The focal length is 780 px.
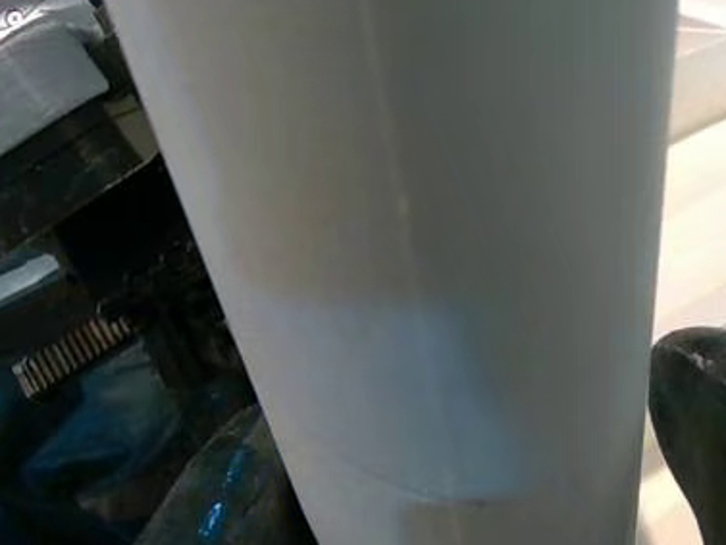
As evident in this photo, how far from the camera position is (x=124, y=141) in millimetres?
113

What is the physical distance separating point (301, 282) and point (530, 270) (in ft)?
0.052

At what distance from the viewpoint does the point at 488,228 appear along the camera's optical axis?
52 millimetres

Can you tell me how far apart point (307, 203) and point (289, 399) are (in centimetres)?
1.7

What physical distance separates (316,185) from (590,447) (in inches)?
1.25

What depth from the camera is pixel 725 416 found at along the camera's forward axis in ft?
0.235

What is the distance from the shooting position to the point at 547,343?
56mm

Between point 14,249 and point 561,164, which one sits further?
point 14,249

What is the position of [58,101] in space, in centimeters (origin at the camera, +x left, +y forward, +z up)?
(3.9, 10.6, 2.2)

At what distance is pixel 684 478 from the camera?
79mm

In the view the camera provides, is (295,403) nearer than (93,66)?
Yes

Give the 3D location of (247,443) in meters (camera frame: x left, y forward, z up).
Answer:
(0.011, 0.074, -0.016)

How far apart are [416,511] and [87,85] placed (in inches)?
2.98

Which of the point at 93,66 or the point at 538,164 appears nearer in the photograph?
the point at 538,164

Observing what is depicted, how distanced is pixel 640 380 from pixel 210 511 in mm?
39

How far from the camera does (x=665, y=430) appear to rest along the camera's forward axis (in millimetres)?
85

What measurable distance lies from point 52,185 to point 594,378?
0.080 metres

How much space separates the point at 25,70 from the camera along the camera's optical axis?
0.341 feet

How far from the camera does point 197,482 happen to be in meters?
0.071

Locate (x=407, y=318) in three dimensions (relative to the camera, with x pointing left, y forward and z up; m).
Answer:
(-0.003, 0.053, -0.003)

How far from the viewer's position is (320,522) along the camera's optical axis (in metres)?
0.069
